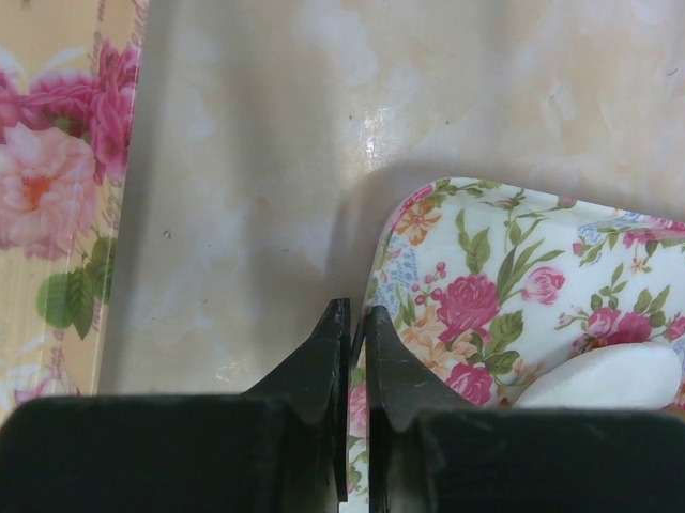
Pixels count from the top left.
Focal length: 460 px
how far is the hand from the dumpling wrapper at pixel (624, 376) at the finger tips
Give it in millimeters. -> Looks like 129 mm.
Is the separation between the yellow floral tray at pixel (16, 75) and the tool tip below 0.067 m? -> no
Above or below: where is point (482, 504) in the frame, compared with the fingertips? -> In the frame, point (482, 504) is below the fingertips.
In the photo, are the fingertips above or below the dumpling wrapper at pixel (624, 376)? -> The fingertips appear above the dumpling wrapper at pixel (624, 376) in the photo.
